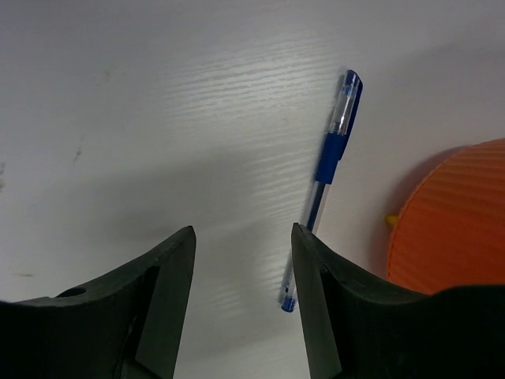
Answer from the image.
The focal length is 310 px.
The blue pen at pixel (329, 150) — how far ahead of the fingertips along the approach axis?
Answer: ~5.9 cm
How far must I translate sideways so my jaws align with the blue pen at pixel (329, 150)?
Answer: right: 5.1 cm
